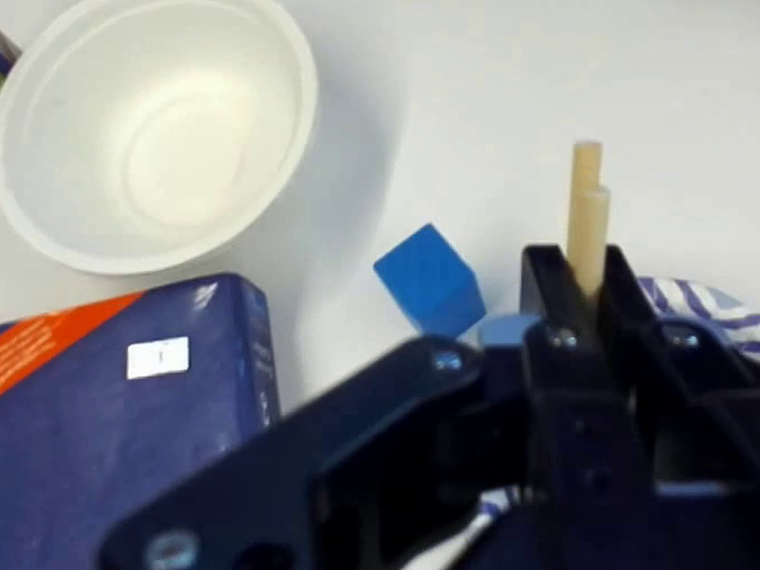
Looking at this photo, what's the depth of the bowl seen at (x=154, y=114)?

About 42.7 cm

the blue block seen at (x=430, y=282) broader than 2 cm

Yes

For the pale wooden stick seen at (x=590, y=205) and the blue block seen at (x=430, y=282), whose distance to the camera is larger?

The blue block

